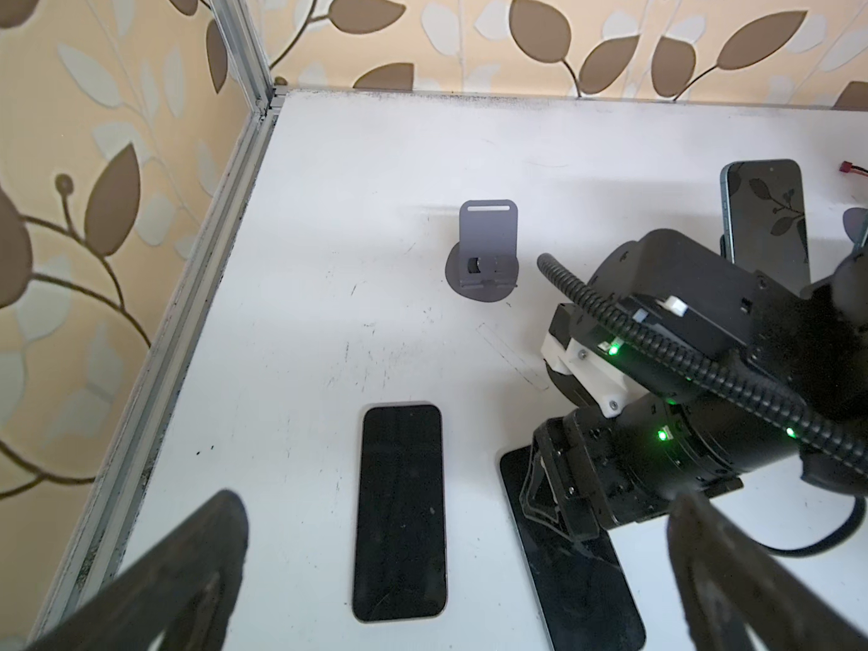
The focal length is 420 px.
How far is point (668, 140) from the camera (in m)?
0.626
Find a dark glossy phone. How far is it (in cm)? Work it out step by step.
Position in the image: (399, 587)
Opposite edges: (358, 514), (444, 511)
Size in pixels = sqrt((444 - 358)^2 + (514 - 511)^2) = 86 px
Physical size: about 7.0 cm
Depth = focal length * physical size / size in pixels = 420 * 7.0 / 86 = 34.2 cm
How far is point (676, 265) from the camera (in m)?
0.183
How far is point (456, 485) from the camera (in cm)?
36.2
